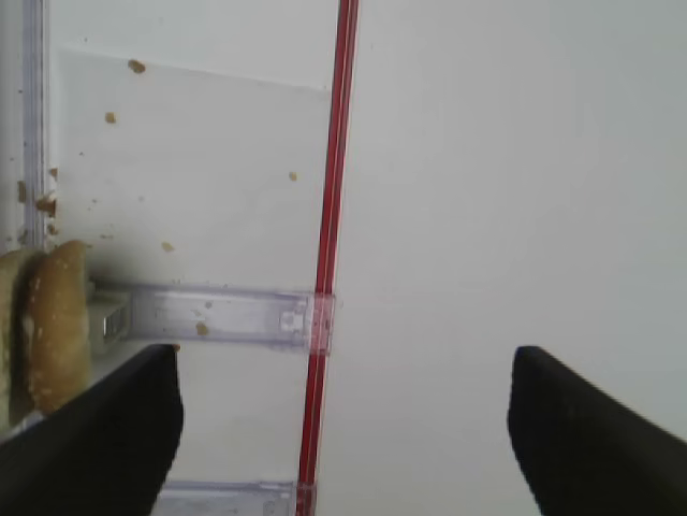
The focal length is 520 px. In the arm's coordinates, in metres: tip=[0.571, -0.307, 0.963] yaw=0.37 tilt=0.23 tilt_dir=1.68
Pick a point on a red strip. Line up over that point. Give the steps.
Red strip: pixel (333, 230)
Where the gripper would land: (324, 245)
Error right in the image ≈ 0.005 m
Error up in the image ≈ 0.009 m
Image right, in the arm's axes = (cos(yaw), sin(yaw)) = (cos(0.37), sin(0.37)) = (0.932, 0.362)
Image up, in the arm's axes = (-sin(yaw), cos(yaw)) = (-0.362, 0.932)
Move = error right × image right + error up × image up = 0.005 × (0.932, 0.362) + 0.009 × (-0.362, 0.932) = (0.001, 0.010) m
Target = tip + move = (0.571, -0.307) + (0.001, 0.010) = (0.572, -0.297) m
Distance to move = √(0.001² + 0.010²) = 0.010 m
Lined up to begin with (within 0.02 m)? 0.010 < 0.02, so yes
